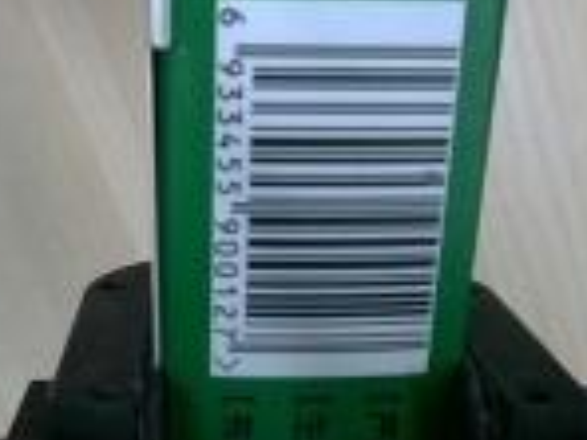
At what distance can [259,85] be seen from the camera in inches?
2.69

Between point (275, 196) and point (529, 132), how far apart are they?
0.337m

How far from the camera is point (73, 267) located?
35.9 centimetres

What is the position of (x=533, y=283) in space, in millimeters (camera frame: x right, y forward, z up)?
(109, 408, -30)

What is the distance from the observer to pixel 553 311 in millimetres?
413

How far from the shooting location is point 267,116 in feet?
0.226

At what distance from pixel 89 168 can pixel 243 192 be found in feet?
0.959

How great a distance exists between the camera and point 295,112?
0.227 ft

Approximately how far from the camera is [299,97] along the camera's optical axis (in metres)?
0.069

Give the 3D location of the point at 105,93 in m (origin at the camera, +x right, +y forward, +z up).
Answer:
(-0.076, 0.346, 0.051)

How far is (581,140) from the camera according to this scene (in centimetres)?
39.7

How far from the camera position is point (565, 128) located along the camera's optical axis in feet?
1.291

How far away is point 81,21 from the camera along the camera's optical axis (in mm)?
338

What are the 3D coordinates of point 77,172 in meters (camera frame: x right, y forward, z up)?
(-0.089, 0.351, 0.020)
